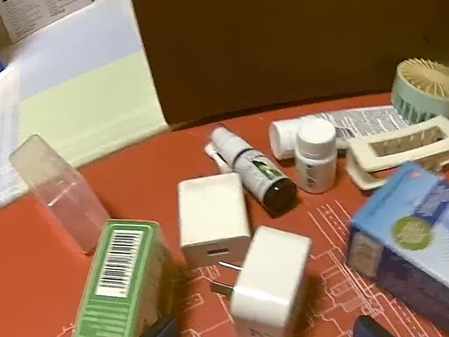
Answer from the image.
If a slot were cut just big enough for the brown box @ 269,6 to pass through lying flat, could the white power cube @ 212,211 also pass through it?
yes
If someone accidentally deleted half the image and the part of the red board @ 0,285 vanished, which half went, right or left?
left
